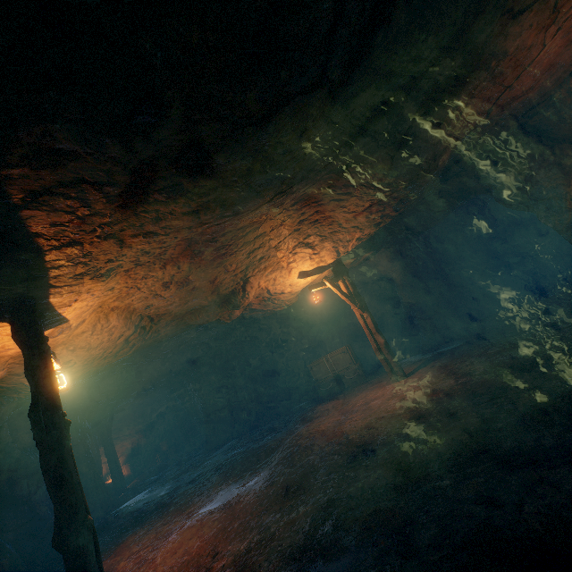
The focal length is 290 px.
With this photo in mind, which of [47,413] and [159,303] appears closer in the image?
[47,413]

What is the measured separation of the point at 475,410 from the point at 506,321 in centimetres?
752

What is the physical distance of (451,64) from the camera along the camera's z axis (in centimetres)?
436

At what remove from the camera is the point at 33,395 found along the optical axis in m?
4.24

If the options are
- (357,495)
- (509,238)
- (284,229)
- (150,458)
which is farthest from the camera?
(150,458)

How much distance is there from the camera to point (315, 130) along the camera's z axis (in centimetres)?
399

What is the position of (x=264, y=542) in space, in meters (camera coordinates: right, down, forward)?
(-0.30, 3.67, 4.09)

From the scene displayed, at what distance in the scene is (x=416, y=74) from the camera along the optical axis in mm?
4262

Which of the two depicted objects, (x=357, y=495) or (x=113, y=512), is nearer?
(x=357, y=495)

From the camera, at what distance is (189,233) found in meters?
5.64

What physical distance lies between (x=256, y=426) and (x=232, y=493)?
27.1 feet

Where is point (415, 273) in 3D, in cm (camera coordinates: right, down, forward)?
(594, -60, 1316)

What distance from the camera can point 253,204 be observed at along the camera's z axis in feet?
17.8

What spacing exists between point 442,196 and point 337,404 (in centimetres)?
853

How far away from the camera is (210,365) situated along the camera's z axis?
15445mm

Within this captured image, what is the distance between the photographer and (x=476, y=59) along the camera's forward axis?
4.44 metres

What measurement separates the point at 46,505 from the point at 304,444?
9.16m

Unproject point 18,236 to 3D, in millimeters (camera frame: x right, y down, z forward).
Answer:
(-3331, -617, 3559)

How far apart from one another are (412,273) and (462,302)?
3088 mm

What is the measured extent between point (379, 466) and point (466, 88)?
255 inches

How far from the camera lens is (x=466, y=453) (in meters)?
3.82

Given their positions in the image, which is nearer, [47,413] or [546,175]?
[47,413]

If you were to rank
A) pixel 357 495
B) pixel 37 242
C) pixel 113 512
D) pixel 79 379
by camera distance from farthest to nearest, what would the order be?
pixel 113 512
pixel 79 379
pixel 357 495
pixel 37 242
